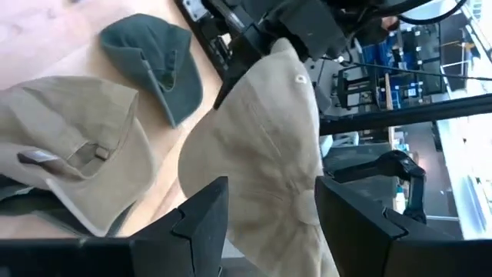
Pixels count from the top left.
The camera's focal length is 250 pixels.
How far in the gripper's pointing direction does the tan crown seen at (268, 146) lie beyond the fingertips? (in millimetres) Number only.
47

